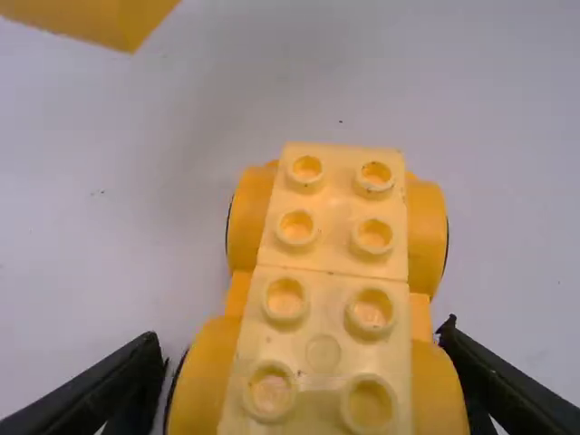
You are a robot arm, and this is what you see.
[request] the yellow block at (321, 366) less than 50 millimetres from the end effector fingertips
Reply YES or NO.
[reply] YES
